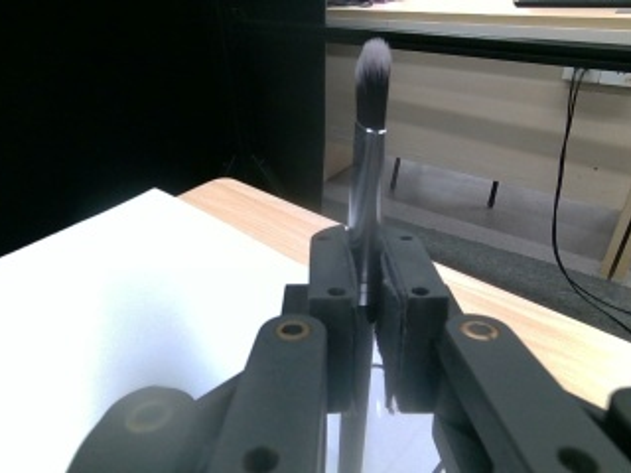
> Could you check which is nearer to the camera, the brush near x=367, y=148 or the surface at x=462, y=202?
brush near x=367, y=148
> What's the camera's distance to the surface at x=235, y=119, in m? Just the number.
1.446
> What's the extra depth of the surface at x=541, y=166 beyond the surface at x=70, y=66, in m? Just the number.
0.293
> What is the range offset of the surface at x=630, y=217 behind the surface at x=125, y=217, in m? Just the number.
0.711
